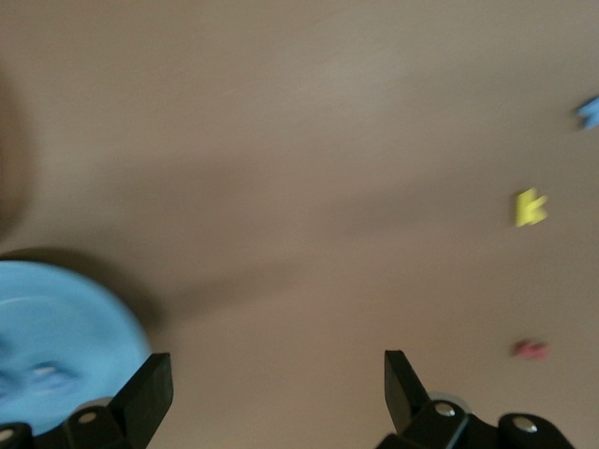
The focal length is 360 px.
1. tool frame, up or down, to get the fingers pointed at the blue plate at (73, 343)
down
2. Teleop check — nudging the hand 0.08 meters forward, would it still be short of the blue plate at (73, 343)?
yes
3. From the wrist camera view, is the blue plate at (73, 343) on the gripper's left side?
yes
